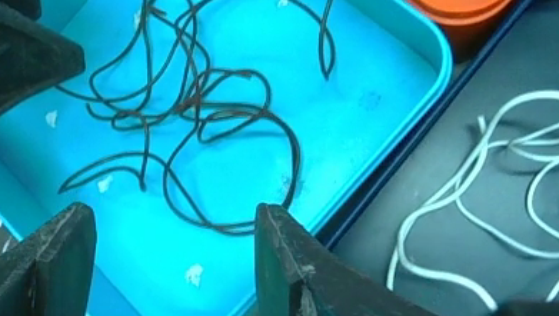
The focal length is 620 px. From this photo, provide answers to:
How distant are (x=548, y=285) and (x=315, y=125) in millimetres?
120

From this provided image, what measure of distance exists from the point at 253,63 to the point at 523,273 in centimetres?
15.5

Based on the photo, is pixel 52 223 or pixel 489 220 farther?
pixel 489 220

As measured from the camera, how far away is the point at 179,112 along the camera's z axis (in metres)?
0.315

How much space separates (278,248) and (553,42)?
223 millimetres

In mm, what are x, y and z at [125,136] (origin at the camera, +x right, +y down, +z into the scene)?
(-82, -11, 320)

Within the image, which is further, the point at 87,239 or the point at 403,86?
the point at 403,86

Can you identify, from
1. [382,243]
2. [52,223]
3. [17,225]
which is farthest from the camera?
[382,243]

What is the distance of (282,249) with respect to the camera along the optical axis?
11.0cm

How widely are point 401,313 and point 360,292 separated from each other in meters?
0.010

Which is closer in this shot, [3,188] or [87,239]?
[87,239]

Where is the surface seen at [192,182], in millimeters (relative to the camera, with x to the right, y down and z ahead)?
(-45, 12, 310)

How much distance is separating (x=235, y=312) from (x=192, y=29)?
0.153 metres

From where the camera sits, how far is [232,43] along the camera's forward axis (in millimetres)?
316

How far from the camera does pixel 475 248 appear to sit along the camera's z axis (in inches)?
11.07

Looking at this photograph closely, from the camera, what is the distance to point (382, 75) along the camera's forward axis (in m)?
0.300

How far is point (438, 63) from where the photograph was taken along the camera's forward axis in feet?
0.925

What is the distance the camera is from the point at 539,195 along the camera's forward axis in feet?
0.917

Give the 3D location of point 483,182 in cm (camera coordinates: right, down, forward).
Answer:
(8.8, 1.0, 28.4)

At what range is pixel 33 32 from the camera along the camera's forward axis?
0.209 m

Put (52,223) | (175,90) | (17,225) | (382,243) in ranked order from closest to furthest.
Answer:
(52,223) < (17,225) < (382,243) < (175,90)

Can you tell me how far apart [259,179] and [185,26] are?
91 millimetres

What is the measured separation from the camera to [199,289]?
0.302m
